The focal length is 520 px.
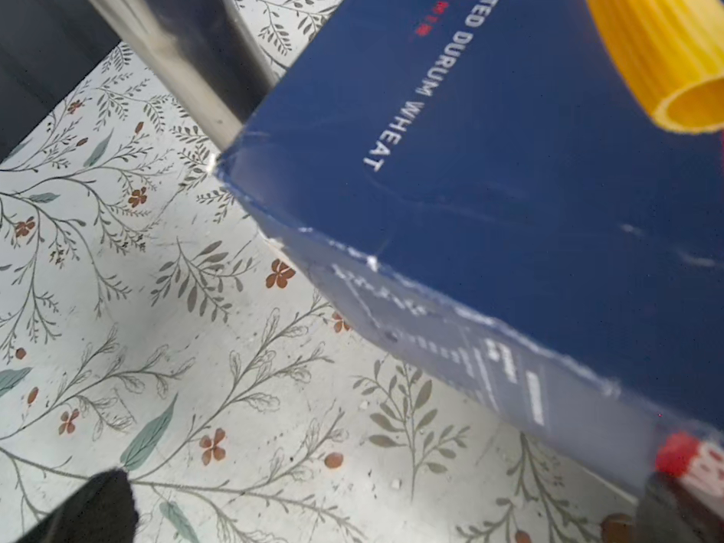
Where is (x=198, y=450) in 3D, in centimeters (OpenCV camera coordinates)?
(-7.0, 7.0, 23.6)

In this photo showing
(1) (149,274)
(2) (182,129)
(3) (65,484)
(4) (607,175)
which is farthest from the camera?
(2) (182,129)

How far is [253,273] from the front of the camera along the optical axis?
0.269 m

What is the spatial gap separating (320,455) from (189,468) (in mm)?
61

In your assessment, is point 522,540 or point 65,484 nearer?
point 522,540

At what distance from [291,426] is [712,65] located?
192 mm

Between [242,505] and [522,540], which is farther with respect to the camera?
[242,505]

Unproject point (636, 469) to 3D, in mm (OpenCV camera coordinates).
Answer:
(50, 33, 95)

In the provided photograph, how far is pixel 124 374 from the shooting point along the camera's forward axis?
27.0 centimetres

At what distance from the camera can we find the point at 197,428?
0.794 feet

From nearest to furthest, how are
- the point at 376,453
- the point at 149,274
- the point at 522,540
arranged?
the point at 522,540 → the point at 376,453 → the point at 149,274

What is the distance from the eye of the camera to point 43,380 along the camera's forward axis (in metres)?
0.286

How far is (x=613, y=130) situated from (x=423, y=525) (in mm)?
151

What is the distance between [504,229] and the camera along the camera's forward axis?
8.9cm

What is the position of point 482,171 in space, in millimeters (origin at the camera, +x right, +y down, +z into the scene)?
(23, -18, 95)

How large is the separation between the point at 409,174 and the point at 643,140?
4.2cm

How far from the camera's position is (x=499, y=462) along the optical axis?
19.2cm

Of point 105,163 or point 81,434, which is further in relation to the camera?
point 105,163

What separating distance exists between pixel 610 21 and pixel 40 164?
1.324 ft

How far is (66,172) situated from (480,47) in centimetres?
34.8

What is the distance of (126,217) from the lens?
1.061 feet

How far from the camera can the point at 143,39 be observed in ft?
0.353

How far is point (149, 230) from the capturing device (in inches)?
12.25
